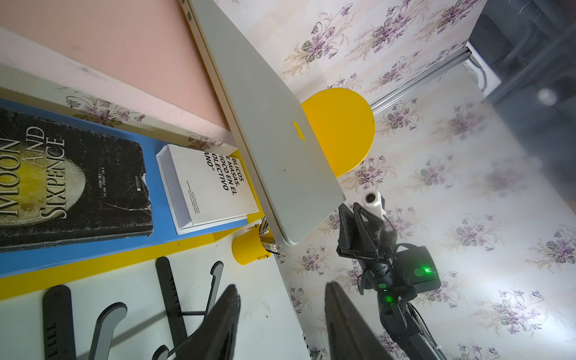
Projected onto the approach axis, the distance from the fingertips to the dark book at pixel (x=75, y=195) comes to 15 cm.
The distance between the camera and the white book at pixel (x=207, y=186) comes out to 42 cm.
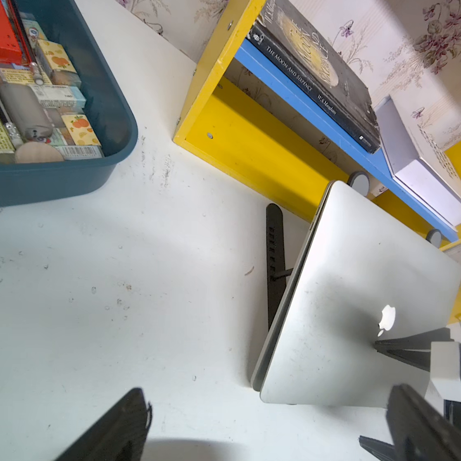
Projected onto the approach axis, the distance from the fingertips to the white book at pixel (x=424, y=173) comes to 35 cm.
The distance between the camera and the dark book at pixel (x=283, y=35) comes out to 31 cm.
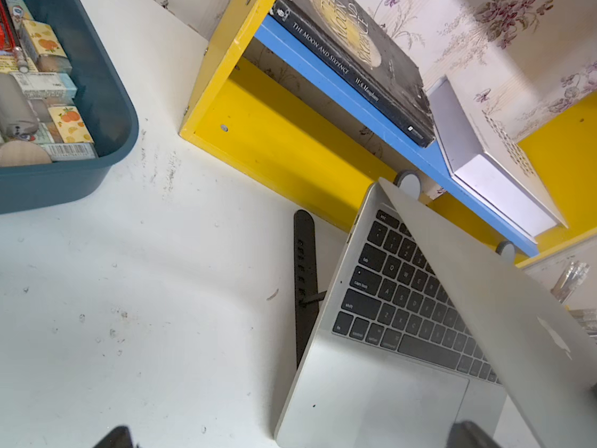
Projected onto the approach axis, the distance from the fingertips to the dark book at pixel (x=325, y=20) comes to 34 cm.
The distance between the camera and the white book at pixel (x=485, y=159) comes out to 41 cm.
